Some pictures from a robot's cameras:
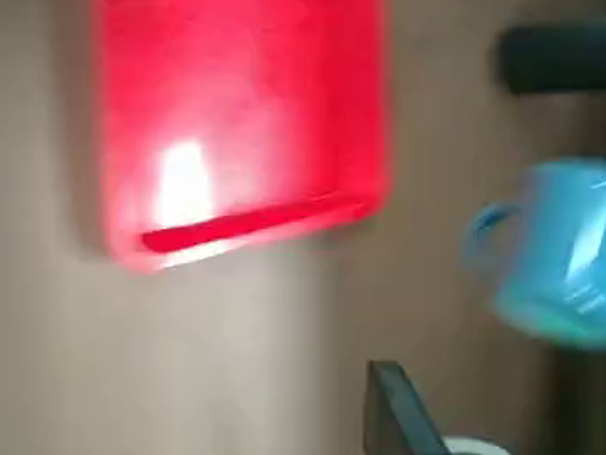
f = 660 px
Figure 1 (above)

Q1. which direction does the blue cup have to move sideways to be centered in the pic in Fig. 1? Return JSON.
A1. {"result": "left"}

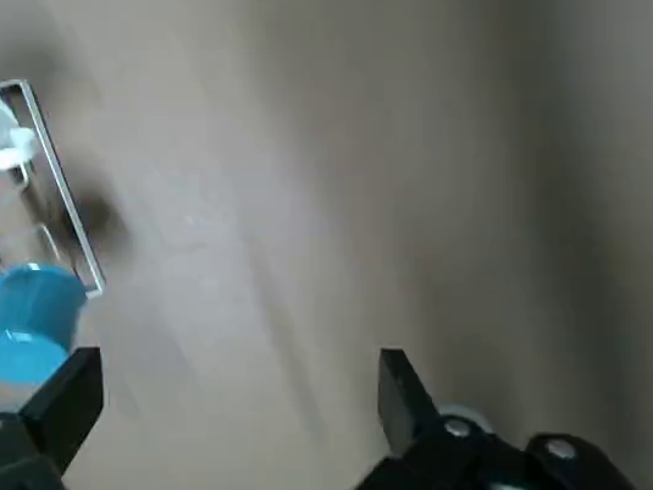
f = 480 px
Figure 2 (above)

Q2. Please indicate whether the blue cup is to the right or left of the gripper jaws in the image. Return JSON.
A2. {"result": "left"}

